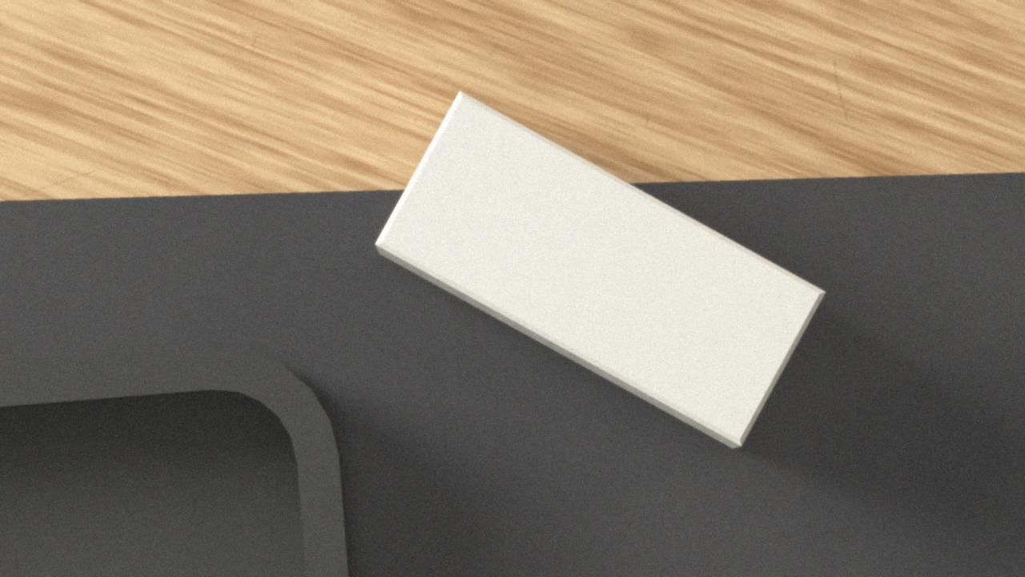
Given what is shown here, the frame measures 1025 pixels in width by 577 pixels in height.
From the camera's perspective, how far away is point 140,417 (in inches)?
30.63

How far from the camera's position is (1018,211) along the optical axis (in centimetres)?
78.3

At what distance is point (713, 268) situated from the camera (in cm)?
75.3

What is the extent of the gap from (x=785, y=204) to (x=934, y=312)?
0.104 feet

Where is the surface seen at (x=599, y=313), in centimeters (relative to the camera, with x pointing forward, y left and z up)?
(75.2, -1.4, -0.4)

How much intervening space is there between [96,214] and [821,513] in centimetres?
13.5

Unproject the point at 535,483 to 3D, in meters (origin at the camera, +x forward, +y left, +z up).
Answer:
(0.781, -0.004, -0.033)

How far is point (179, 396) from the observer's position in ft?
2.55

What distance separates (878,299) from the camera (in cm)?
78.2

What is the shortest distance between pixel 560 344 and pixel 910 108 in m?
0.08

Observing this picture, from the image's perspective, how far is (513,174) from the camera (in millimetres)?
753

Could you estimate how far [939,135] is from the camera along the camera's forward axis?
78.6 centimetres

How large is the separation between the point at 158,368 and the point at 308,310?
0.03 meters

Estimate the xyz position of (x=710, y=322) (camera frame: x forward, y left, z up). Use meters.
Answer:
(0.752, -0.033, -0.006)

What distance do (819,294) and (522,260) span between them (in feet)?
0.16

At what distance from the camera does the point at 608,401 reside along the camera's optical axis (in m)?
0.78

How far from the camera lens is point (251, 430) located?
30.63 inches

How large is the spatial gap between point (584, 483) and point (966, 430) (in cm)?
6.6
